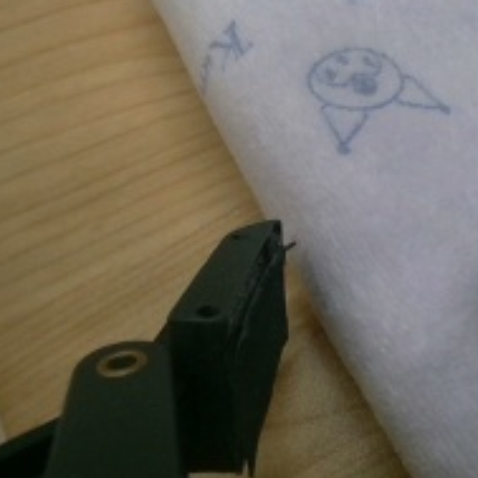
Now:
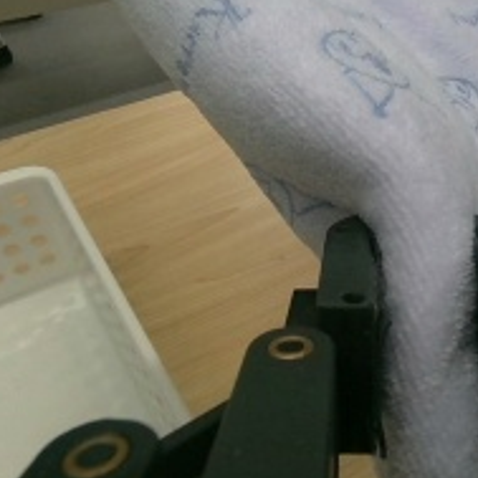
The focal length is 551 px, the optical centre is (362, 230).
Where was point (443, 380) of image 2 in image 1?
moved
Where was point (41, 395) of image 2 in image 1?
out of view
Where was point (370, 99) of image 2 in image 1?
moved
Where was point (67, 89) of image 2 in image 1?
out of view
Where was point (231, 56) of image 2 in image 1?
moved
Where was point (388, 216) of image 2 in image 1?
moved
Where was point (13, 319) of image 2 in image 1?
out of view
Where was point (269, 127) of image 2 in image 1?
moved
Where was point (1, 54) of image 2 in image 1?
out of view
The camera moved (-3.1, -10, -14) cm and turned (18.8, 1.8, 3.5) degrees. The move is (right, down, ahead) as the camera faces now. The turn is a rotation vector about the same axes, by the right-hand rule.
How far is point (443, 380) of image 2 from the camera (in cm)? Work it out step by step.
In image 1: it moved, so can't triangulate
Estimated depth: about 9.0 cm
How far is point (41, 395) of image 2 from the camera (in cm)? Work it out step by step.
In image 1: out of view, so can't triangulate
Estimated depth: about 29.9 cm
